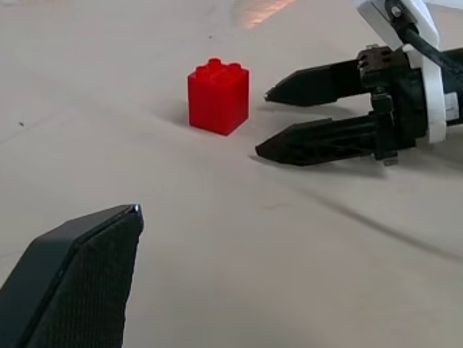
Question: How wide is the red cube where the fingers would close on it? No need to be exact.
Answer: 39 mm.

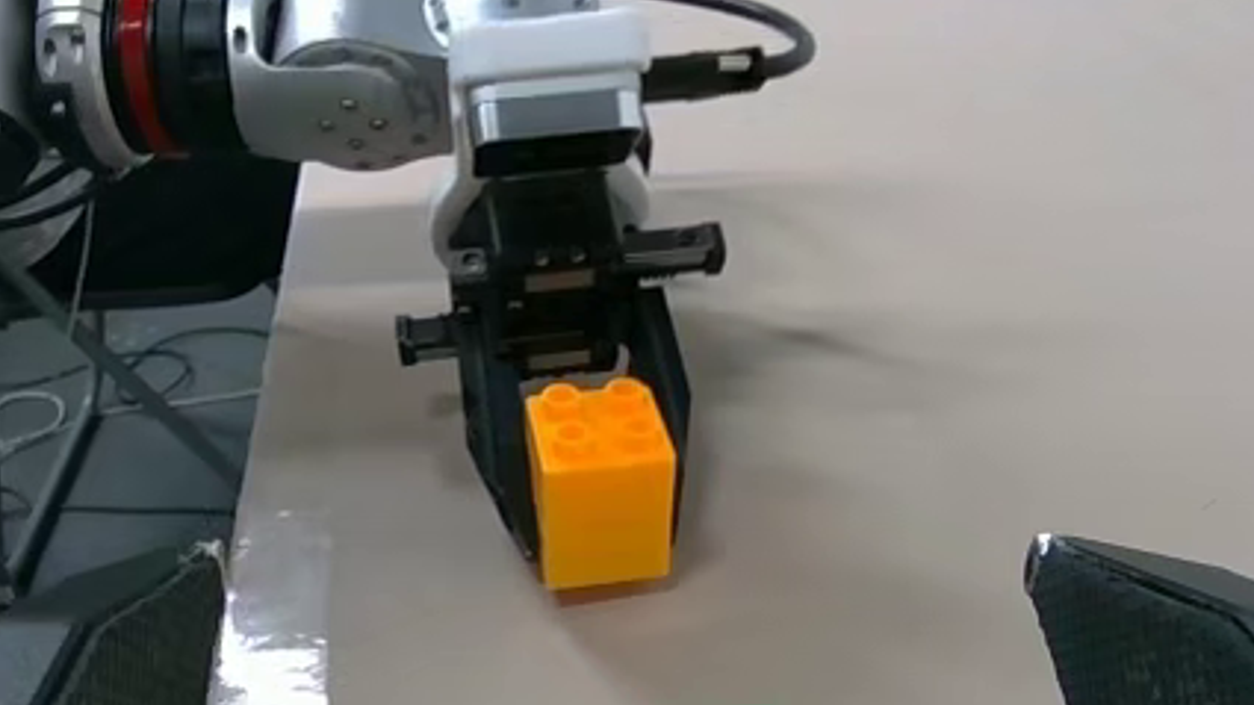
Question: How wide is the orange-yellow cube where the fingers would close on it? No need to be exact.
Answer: 31 mm.

